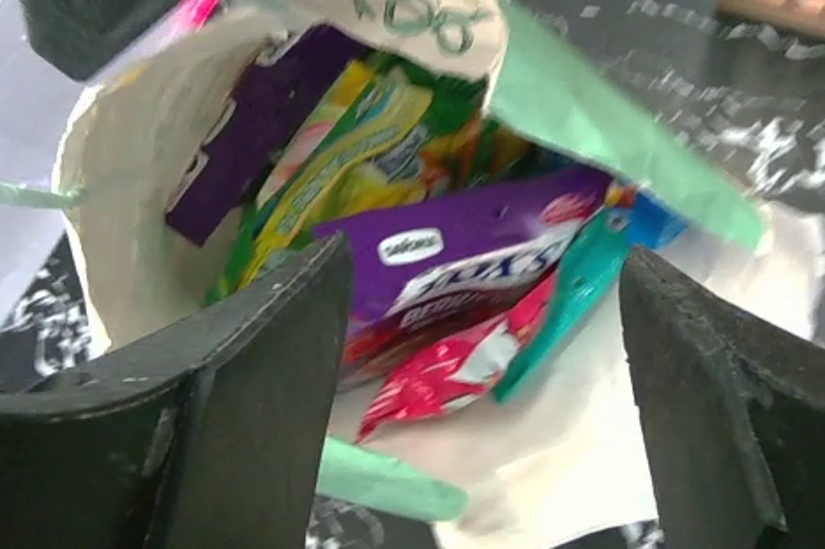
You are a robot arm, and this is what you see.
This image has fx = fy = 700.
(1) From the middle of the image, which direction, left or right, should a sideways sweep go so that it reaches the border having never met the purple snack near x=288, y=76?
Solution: right
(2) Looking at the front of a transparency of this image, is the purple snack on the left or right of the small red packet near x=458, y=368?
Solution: left
